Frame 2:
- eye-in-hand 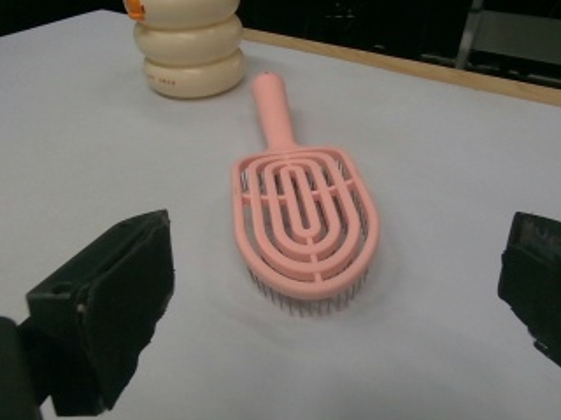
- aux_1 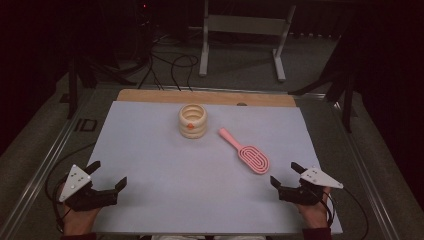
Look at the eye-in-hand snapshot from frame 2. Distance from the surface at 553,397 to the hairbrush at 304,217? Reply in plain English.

Measured point to point, the hairbrush at 304,217 and the surface at 553,397 are 5.3 inches apart.

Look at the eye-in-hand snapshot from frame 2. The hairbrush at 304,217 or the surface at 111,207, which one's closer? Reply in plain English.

The surface at 111,207 and the hairbrush at 304,217 differ in depth, and the closer of them is the hairbrush at 304,217.

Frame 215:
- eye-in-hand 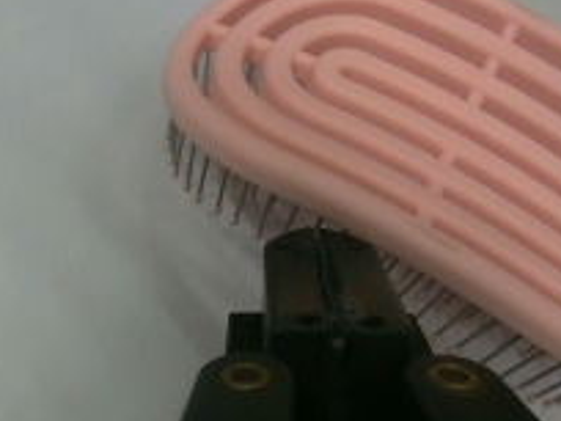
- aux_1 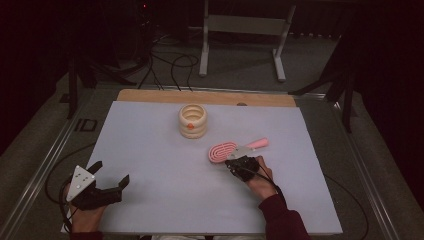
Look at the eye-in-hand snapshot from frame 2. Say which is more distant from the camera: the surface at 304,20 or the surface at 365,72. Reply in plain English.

Of the surface at 304,20 and the surface at 365,72, the one sitting further away is the surface at 304,20.

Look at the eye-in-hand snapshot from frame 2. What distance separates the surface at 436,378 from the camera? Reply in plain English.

The surface at 436,378 appears at a camera distance of 6.5 inches.

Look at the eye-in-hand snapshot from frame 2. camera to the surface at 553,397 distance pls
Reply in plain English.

The surface at 553,397 sits 6.1 inches from the camera.

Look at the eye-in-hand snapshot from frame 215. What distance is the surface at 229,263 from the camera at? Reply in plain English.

The surface at 229,263 appears at a camera distance of 5.1 inches.

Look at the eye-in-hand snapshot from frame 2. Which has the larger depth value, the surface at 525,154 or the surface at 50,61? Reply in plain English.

Of the surface at 525,154 and the surface at 50,61, the one farther from the camera is the surface at 50,61.

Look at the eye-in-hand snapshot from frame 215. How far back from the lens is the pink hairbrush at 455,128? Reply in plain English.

The pink hairbrush at 455,128 appears at a camera distance of 3.9 inches.

